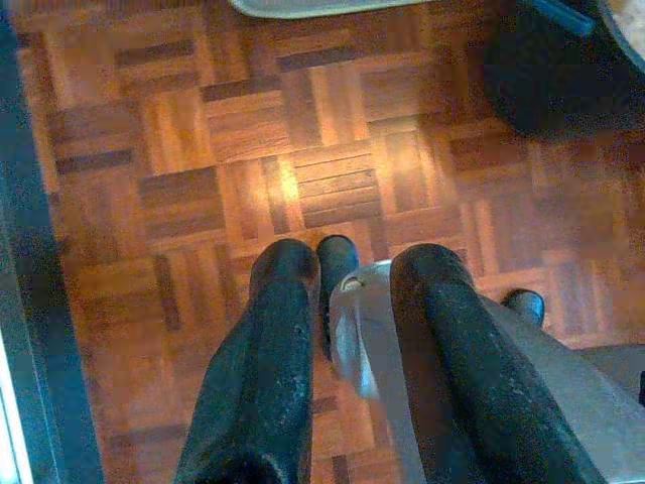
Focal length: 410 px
Please tell me whether the point at column 411, row 275 or the point at column 459, row 55 is farther from the camera.
the point at column 459, row 55

Tell me how far it is between the point at column 411, row 275 and the point at column 114, row 341. Report lengths in metres.
about 0.623 m

What depth would a depth sensor at the camera report for the point at column 450, row 259 (metres)?
about 0.094 m

I want to know how far the point at column 16, row 161 is from the camera. Report lengths in metres.
about 0.558 m

Need depth of the point at column 425, row 274 from the camera. Report lengths in metres.
about 0.083 m

